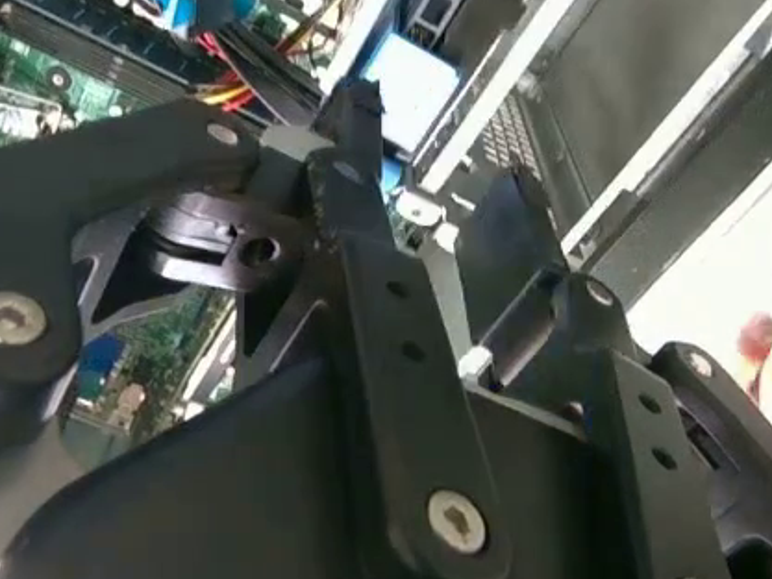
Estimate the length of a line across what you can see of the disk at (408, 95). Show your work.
Actual size ≈ 2.2 cm
Opposite edges: (366, 68), (437, 115)
Apparent size = √((437 - 366)² + (115 - 68)²) = 85 px
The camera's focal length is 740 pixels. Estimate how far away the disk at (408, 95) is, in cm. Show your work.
Depth = focal length × actual size / apparent size = 740 × 2.2 / 85 = 19.2 cm
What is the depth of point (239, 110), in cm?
32.6
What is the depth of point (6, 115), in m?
0.350
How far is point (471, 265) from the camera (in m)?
0.144
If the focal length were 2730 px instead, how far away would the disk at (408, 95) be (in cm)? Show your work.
Depth = focal length × actual size / apparent size = 2730 × 2.2 / 85 = 70.7 cm
